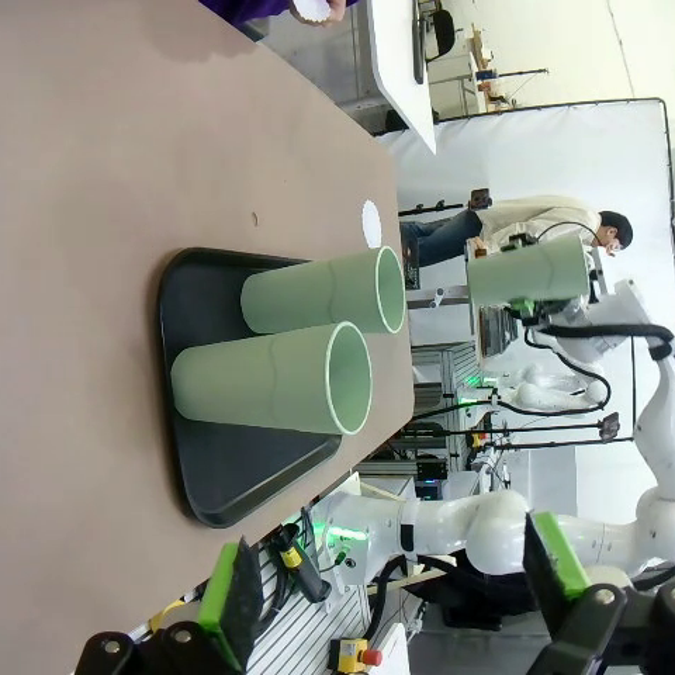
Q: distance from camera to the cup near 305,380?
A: Around 35.2cm
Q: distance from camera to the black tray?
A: Around 50.7cm
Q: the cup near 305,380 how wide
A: Around 6.9cm
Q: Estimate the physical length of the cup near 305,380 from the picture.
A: Around 17.0cm
